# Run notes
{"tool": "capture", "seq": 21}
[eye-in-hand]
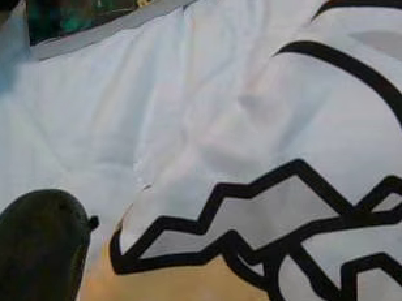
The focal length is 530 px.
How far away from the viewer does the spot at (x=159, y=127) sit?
~25.2 cm
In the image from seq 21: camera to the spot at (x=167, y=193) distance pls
~21.7 cm
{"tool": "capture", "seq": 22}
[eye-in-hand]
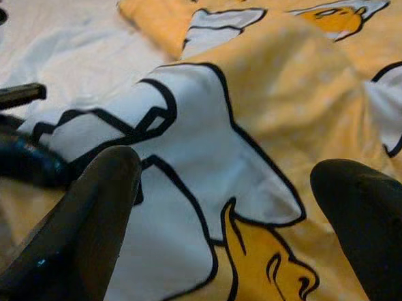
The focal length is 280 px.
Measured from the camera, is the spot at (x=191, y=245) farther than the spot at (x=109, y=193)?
Yes
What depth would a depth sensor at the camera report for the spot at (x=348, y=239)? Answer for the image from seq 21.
~19.3 cm
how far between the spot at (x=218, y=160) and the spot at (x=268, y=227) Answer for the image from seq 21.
~3.3 cm
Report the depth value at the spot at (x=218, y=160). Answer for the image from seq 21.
~21.2 cm
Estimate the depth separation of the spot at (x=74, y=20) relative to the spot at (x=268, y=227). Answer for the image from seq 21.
~10.0 cm
